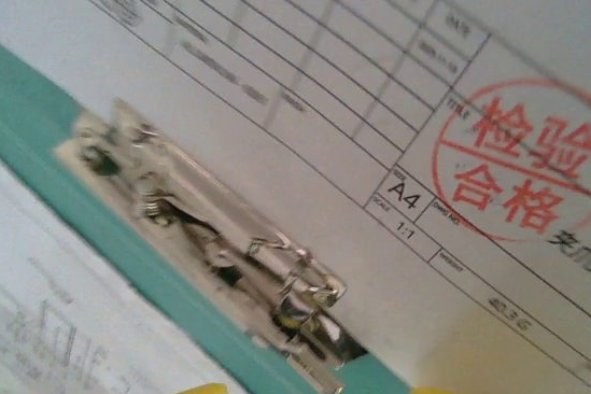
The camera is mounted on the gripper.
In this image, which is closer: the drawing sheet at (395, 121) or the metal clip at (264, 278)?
the drawing sheet
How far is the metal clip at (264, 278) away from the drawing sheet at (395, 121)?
5 cm
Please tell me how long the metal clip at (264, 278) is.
10 cm
